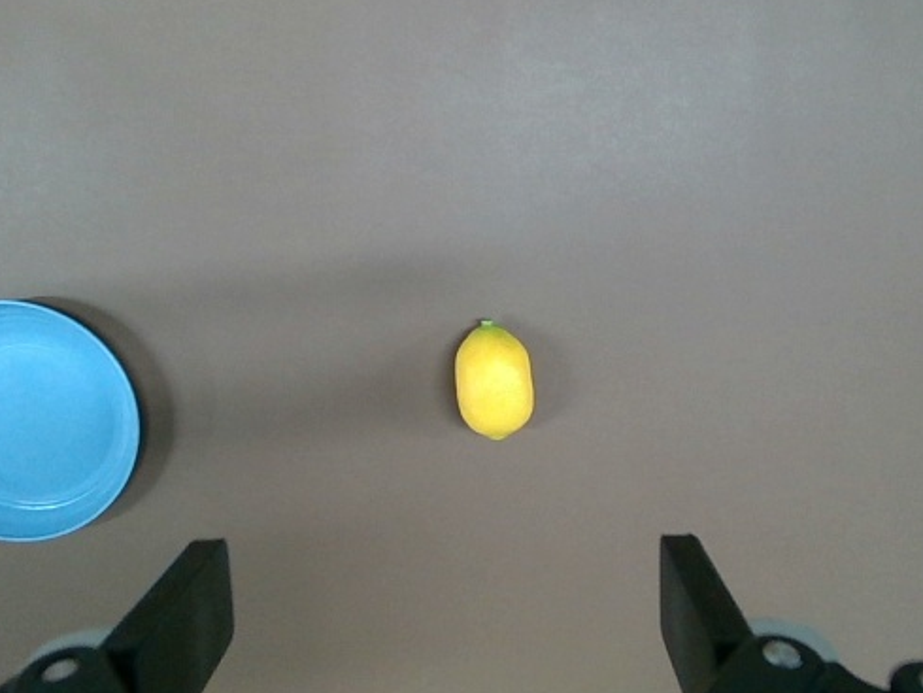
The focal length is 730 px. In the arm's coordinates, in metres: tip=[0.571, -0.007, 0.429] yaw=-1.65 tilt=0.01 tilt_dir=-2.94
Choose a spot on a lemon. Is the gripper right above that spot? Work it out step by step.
Lemon: pixel (493, 371)
Going straight down, the gripper lands at: (474, 286)
Gap right in the image ≈ 0.013 m
Gap up in the image ≈ -0.055 m
Image right, in the arm's axes = (cos(yaw), sin(yaw)) = (cos(-1.65), sin(-1.65)) = (-0.079, -0.997)
Image up, in the arm's axes = (-sin(yaw), cos(yaw)) = (0.997, -0.079)
Move = gap right × image right + gap up × image up = 0.013 × (-0.079, -0.997) + (-0.055) × (0.997, -0.079) = (-0.056, -0.009) m
Goal = tip + move = (0.571, -0.007) + (-0.056, -0.009) = (0.515, -0.016) m
Distance to move = √((-0.056)² + (-0.009)²) = 0.057 m
Lined up (within 0.02 m)? 0.057 ≥ 0.02, so no
